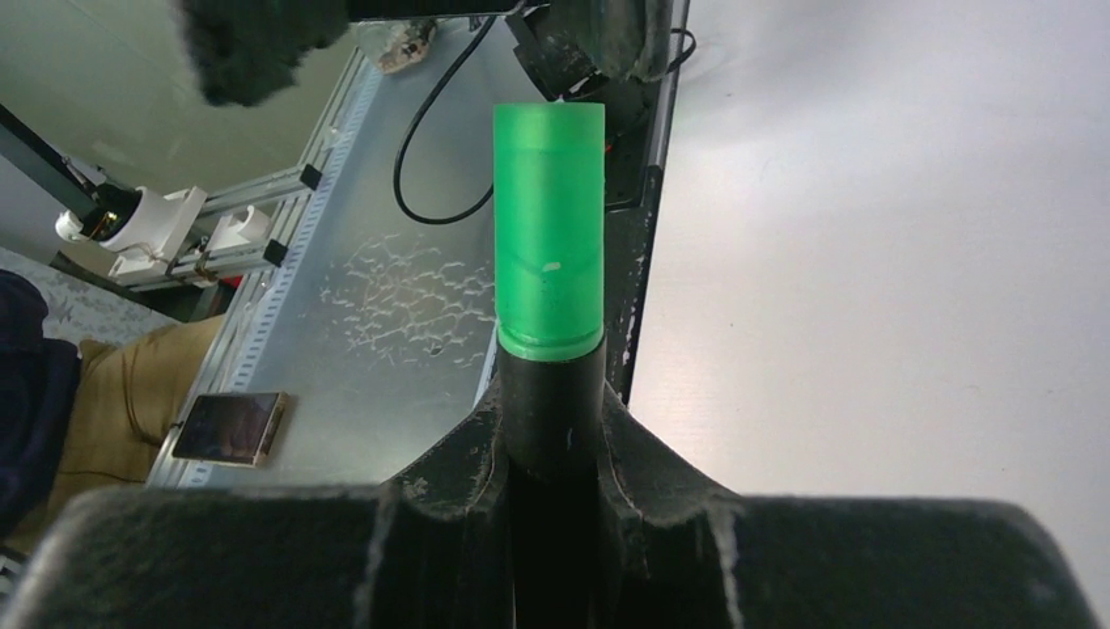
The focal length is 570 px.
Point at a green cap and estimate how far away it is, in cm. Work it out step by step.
Pixel: (549, 136)
Opposite edges: (549, 104), (549, 361)
Size in the image = 361 - 104 = 257 px
Physical size ≈ 3.4 cm
Distance = focal length * physical size / size in the image = 570 * 3.4 / 257 = 7.5 cm
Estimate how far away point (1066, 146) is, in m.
0.331
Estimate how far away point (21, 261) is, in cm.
147.6
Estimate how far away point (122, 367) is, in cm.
87.6
